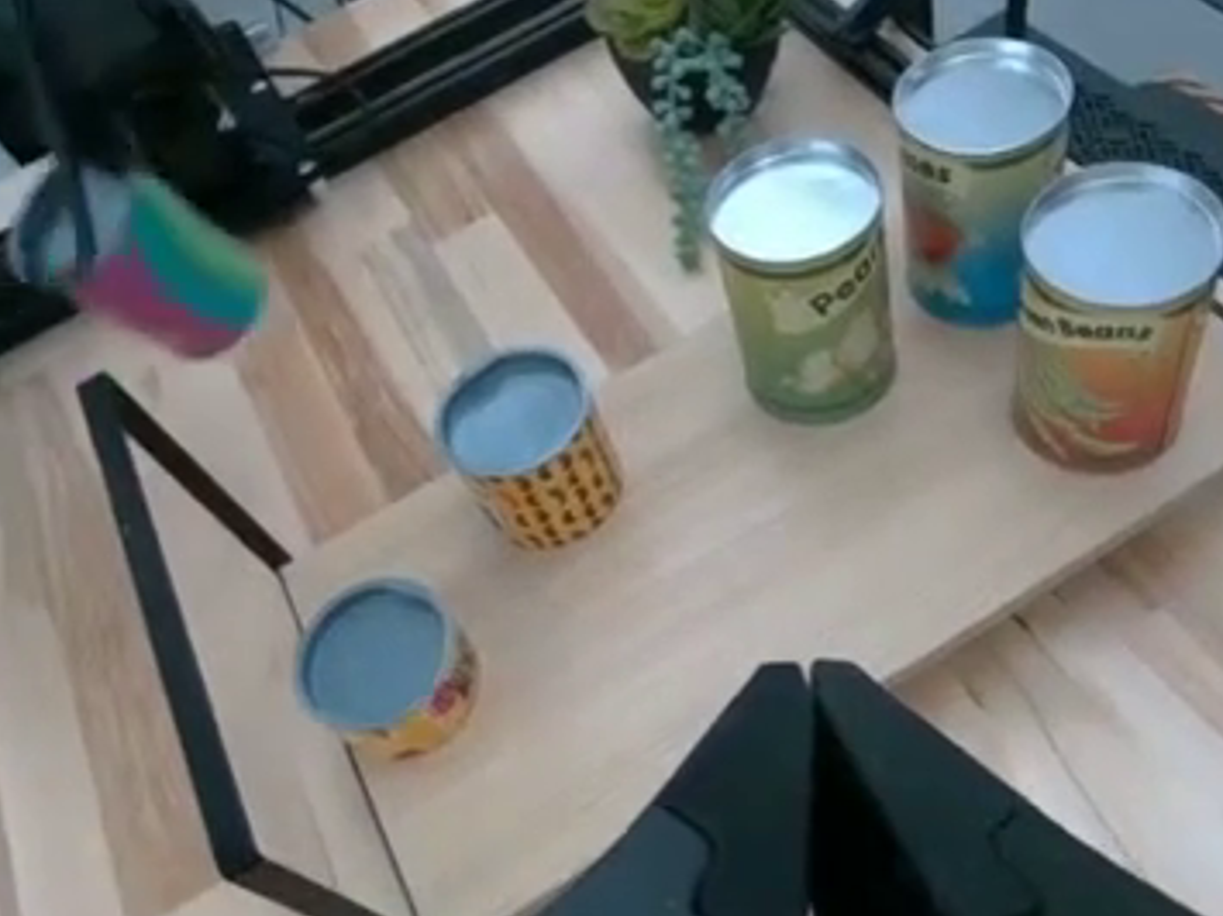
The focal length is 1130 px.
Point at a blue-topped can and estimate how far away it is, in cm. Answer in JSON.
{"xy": [983, 91], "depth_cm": 43.3}
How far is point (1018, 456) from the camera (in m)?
0.459
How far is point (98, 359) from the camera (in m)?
0.671
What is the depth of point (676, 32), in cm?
61.4
